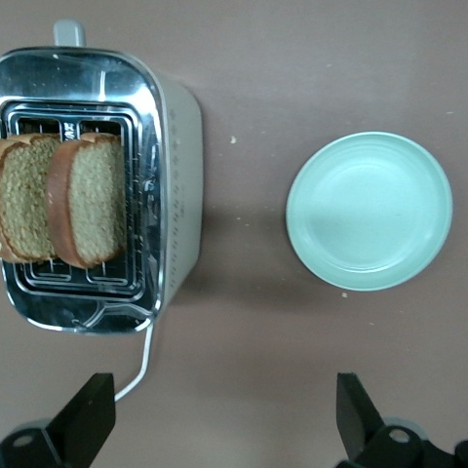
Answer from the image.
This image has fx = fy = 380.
Tell me the x, y and z of the slice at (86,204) as seen from the camera, in cm, with x right, y forward, z up.
Answer: (-12.8, 29.2, 2.6)
